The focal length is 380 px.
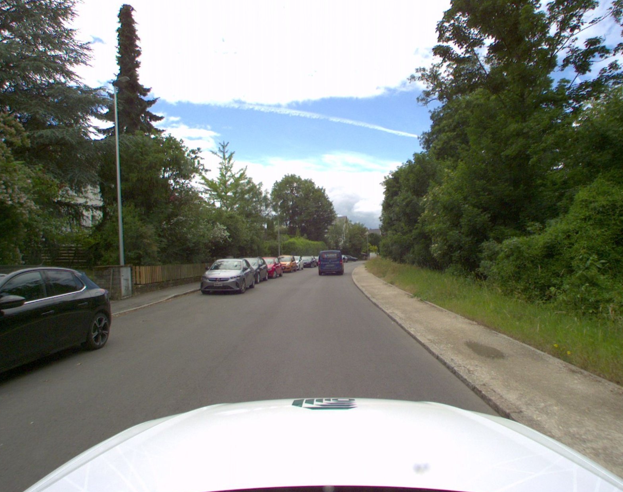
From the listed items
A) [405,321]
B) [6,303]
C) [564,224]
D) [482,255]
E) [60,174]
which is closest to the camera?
[6,303]

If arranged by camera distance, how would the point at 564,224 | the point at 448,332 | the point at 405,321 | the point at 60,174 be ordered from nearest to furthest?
1. the point at 448,332
2. the point at 405,321
3. the point at 564,224
4. the point at 60,174

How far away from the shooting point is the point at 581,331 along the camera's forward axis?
539 cm

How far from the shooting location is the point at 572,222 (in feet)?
34.3

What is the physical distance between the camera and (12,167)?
27.9ft

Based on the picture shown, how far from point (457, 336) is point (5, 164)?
9666 mm

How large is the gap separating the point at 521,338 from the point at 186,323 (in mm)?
6941

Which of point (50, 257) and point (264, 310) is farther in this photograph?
point (50, 257)

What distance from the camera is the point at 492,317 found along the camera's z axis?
23.9 ft

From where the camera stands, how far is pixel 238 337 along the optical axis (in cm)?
721

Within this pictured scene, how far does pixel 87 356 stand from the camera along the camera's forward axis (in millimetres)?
6033

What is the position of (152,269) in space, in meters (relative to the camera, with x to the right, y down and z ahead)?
(-6.75, 1.00, 16.40)

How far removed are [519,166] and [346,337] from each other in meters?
11.5

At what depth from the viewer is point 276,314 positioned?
10.2 m

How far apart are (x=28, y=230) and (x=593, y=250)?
47.0 ft

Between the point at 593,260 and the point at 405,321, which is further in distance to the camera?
the point at 593,260

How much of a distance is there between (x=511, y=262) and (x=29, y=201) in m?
12.6

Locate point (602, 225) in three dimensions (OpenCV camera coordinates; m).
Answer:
(7.72, -0.54, 10.08)

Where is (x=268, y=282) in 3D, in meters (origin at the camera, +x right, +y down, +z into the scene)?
(-2.51, 2.10, 22.50)

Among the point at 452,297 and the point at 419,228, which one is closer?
the point at 452,297

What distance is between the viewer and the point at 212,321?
9.22m

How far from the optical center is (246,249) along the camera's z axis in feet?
115

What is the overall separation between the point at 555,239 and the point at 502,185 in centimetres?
415
